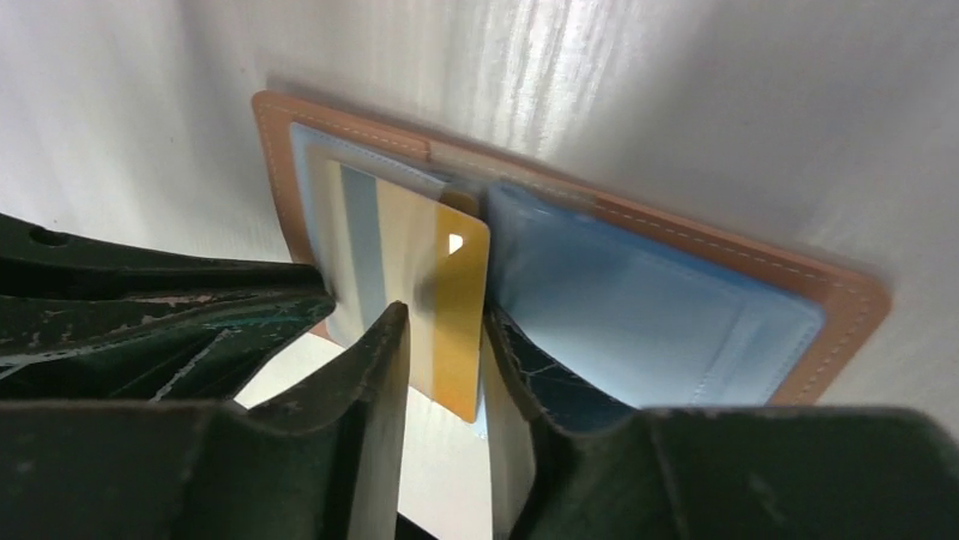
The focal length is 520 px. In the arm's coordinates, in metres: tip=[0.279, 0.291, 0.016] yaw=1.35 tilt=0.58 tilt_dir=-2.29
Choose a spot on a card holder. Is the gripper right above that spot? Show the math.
Card holder: at (834, 299)
Going straight down, the gripper lands at: (446, 309)
Error right in the picture ≈ 0.085 m
Error up in the picture ≈ 0.033 m
Picture right, in the arm's axes = (cos(yaw), sin(yaw)) = (cos(1.35), sin(1.35)) = (0.219, 0.976)
Picture up, in the arm's axes = (-sin(yaw), cos(yaw)) = (-0.976, 0.219)
Move = error right × picture right + error up × picture up = 0.085 × (0.219, 0.976) + 0.033 × (-0.976, 0.219) = (-0.014, 0.090) m
New position = tip + move = (0.279, 0.291) + (-0.014, 0.090) = (0.265, 0.381) m
Distance to move = √((-0.014)² + 0.090²) = 0.091 m
Lined up (within 0.02 m)? 0.091 ≥ 0.02, so no
